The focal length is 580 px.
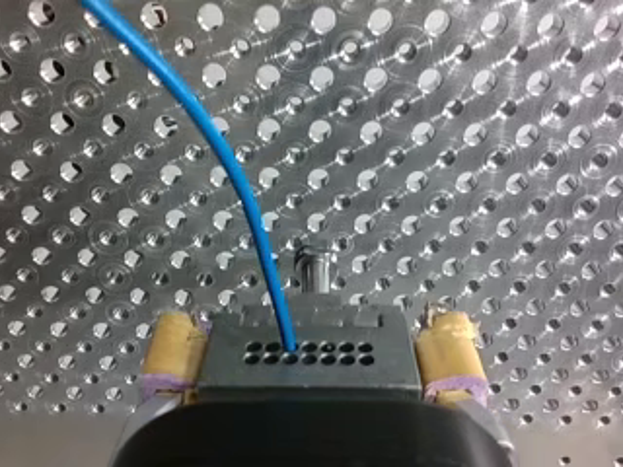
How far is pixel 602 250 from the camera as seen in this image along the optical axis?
0.25 metres

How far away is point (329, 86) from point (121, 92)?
78 millimetres

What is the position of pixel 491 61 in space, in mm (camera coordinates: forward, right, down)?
(215, 65, -62)

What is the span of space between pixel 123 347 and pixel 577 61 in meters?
0.23

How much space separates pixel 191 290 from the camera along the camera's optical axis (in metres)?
0.26

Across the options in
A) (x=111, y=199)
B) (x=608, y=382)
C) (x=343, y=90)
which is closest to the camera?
(x=343, y=90)

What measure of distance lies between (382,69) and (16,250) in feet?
0.57

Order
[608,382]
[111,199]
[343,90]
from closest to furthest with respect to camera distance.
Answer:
[343,90] → [111,199] → [608,382]

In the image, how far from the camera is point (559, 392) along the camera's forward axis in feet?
0.95

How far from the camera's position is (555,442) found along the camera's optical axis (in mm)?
307

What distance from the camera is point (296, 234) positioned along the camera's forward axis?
250mm

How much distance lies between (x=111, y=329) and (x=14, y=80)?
0.385ft

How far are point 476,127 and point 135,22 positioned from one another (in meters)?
0.13

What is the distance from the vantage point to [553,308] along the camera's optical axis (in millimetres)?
266

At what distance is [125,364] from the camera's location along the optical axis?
0.934 feet

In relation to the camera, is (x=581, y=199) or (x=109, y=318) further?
(x=109, y=318)

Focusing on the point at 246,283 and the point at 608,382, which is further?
the point at 608,382

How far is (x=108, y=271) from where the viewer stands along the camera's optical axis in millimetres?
260

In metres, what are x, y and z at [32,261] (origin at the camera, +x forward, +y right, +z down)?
(0.258, -0.123, 0.012)

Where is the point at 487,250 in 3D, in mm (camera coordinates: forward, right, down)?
(252, 76, 7)

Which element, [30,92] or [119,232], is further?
[119,232]

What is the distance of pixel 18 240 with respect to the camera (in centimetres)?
25.3

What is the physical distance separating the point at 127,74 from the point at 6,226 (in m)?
0.09
